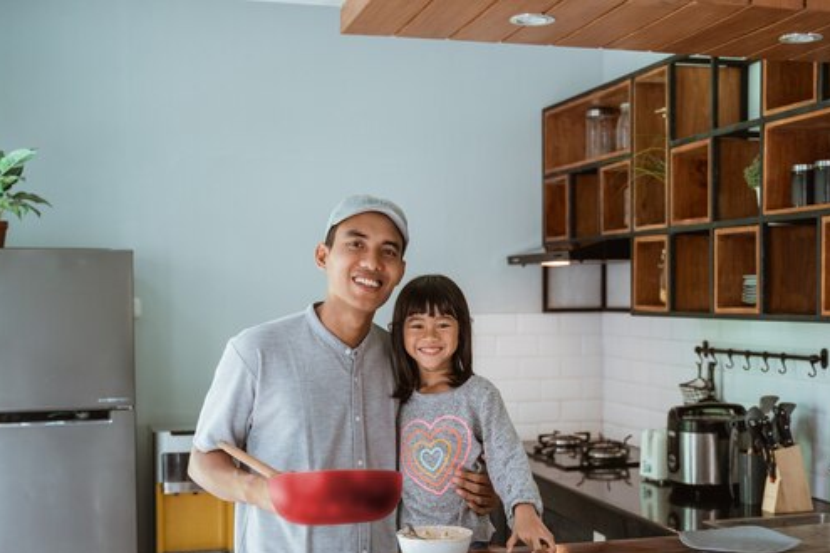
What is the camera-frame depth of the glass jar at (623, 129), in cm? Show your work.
Edges: (623, 102), (623, 150)
Physical size across the view ≈ 21.7 cm
Apparent size = 150 - 102 = 48 px
Focal length ≈ 1120 px
Distance from the camera = focal length · physical size / apparent size = 1120 · 21.7 / 48 = 506.3 cm
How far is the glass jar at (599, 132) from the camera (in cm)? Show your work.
Edges: (600, 106), (600, 156)
Physical size across the view ≈ 23.5 cm
Apparent size = 156 - 106 = 50 px
Distance from the camera = focal length · physical size / apparent size = 1120 · 23.5 / 50 = 526.4 cm
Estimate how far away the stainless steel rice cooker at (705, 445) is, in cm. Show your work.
Edges: (705, 402), (705, 487)
Physical size across the view ≈ 32.1 cm
Apparent size = 487 - 402 = 85 px
Distance from the camera = focal length · physical size / apparent size = 1120 · 32.1 / 85 = 423.0 cm
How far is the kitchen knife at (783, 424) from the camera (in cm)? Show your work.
Edges: (785, 401), (783, 447)
Physical size across the view ≈ 16.1 cm
Apparent size = √((785 - 783)² + (447 - 401)²) = 46 px
Distance from the camera = focal length · physical size / apparent size = 1120 · 16.1 / 46 = 392.0 cm
